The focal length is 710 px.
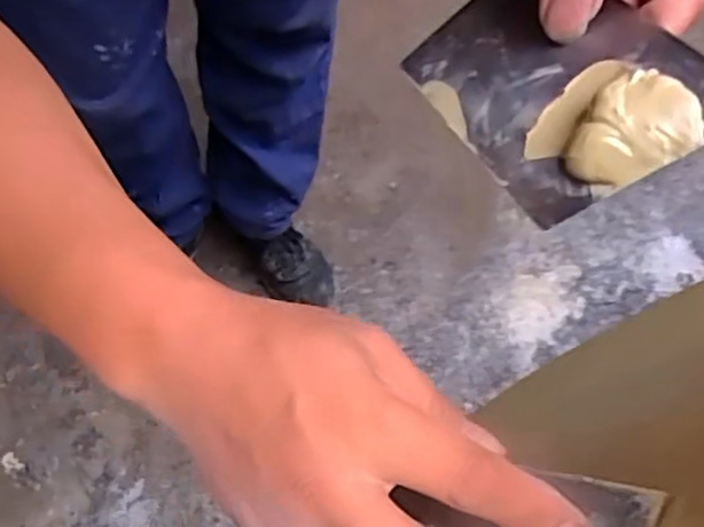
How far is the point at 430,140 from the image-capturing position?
1.32m

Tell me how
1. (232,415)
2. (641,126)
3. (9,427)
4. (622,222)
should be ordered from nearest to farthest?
(232,415)
(641,126)
(9,427)
(622,222)

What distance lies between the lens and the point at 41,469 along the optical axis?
3.116ft

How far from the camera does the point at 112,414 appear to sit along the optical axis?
3.407 ft

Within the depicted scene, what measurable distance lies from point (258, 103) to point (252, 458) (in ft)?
2.24

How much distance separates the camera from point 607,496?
0.24 m

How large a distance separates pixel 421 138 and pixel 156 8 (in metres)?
0.70

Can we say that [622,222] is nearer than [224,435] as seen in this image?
No

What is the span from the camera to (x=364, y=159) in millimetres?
1283

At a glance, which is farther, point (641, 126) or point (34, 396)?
point (34, 396)

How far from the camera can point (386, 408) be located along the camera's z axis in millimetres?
227

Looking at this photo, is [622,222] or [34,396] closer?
[34,396]

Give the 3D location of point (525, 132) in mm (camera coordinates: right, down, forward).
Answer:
(64, -49, 316)

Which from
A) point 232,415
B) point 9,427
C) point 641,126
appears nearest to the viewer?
point 232,415

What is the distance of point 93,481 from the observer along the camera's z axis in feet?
3.18

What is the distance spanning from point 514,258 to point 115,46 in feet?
2.52

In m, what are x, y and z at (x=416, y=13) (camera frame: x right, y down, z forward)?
(0.098, -0.443, 1.429)

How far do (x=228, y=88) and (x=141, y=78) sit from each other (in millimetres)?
160

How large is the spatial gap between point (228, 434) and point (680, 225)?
1.22 metres

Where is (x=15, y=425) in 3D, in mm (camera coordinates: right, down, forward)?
(-505, 241, 979)

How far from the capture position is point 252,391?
0.23 meters

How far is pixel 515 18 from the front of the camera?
347mm

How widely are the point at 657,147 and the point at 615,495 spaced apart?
120 mm
